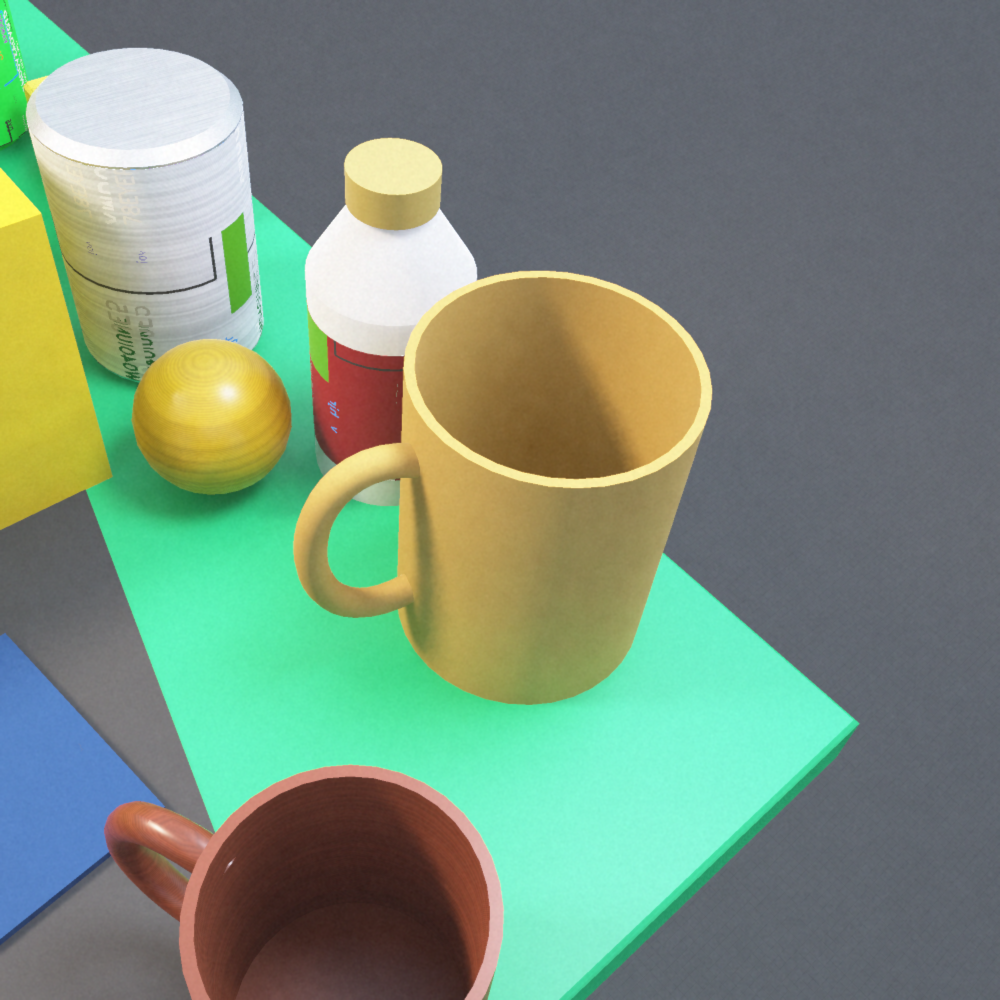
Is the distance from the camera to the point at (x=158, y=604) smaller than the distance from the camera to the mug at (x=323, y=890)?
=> no
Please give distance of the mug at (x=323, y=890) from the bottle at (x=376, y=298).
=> 7.0 inches
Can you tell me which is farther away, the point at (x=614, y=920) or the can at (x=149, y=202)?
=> the can at (x=149, y=202)
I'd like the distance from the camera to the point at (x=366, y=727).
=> 14.5 inches
